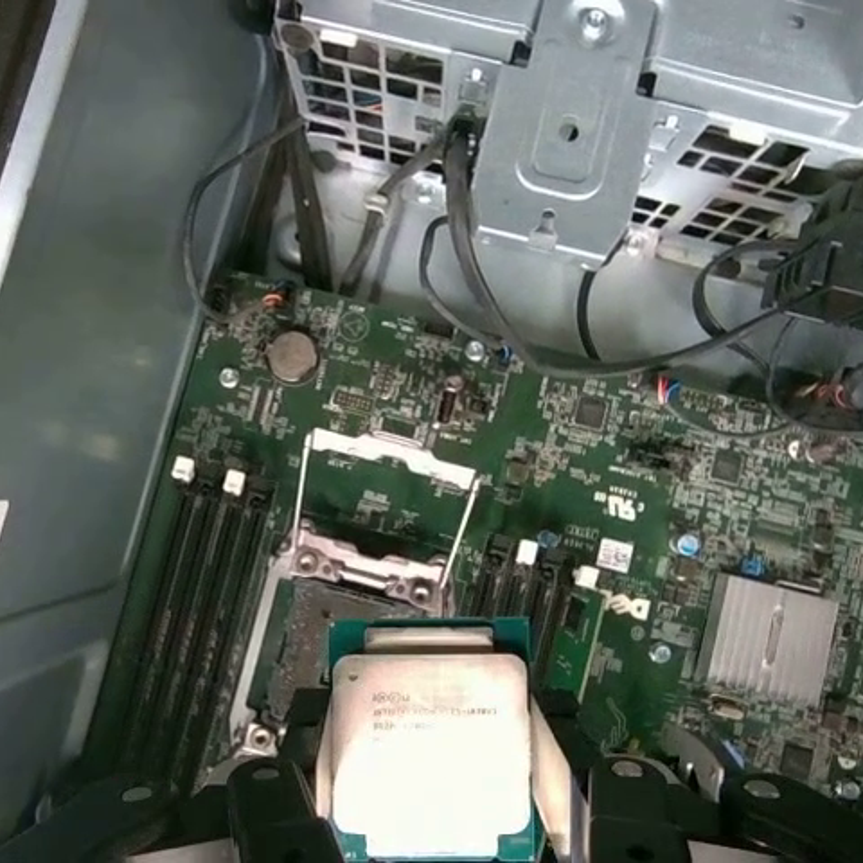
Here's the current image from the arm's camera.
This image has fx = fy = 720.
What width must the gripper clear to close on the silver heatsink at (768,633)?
about 4.7 cm
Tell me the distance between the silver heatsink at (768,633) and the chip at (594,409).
about 10.9 cm
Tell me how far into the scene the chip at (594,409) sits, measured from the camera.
about 28.8 cm
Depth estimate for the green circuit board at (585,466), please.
about 28.7 cm
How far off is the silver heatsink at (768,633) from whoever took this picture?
about 27.2 cm
